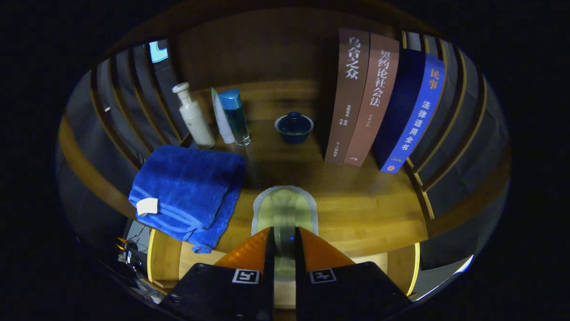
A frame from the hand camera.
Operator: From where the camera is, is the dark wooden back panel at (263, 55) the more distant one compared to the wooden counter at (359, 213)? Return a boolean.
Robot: true
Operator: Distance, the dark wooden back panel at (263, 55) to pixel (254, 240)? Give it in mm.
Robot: 356 mm
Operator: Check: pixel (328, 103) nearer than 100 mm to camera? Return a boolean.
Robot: false
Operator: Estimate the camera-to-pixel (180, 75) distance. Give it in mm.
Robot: 266 mm
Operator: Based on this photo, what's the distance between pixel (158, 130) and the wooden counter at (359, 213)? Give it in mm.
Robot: 418 mm
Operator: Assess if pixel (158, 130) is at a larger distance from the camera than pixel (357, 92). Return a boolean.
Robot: true
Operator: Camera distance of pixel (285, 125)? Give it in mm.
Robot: 298 mm
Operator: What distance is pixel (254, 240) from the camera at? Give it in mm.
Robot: 105 mm
